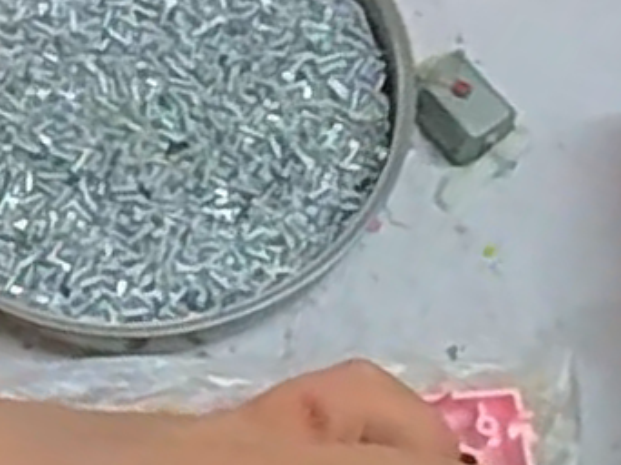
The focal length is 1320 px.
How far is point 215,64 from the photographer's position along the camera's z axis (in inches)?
13.48

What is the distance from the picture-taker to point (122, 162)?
12.98 inches

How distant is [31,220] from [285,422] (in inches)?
4.58

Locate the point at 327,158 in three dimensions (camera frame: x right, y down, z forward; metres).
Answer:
(0.004, -0.018, 0.334)

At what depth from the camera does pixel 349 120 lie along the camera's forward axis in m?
0.339

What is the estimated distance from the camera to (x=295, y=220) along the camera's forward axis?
1.068 feet

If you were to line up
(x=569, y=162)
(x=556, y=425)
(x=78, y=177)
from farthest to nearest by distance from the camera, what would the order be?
(x=569, y=162) > (x=78, y=177) > (x=556, y=425)

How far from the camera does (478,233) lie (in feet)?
1.144

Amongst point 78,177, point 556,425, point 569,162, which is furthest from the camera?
point 569,162

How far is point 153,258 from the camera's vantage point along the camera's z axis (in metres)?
0.317

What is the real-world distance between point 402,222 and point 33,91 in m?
0.100

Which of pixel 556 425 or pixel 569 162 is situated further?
pixel 569 162

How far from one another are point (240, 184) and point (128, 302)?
4.4cm

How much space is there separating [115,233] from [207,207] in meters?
0.024

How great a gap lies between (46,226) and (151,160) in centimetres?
3.1

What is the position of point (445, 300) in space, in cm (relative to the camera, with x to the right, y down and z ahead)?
(3.4, 1.7, 33.9)

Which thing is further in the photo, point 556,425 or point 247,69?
point 247,69

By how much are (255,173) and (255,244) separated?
0.022 metres

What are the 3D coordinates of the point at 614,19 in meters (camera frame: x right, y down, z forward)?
(0.085, -0.060, 0.378)

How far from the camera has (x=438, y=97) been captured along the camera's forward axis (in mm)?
346

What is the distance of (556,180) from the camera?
35.7 cm

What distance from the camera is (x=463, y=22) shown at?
0.377m

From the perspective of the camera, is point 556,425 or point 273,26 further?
point 273,26
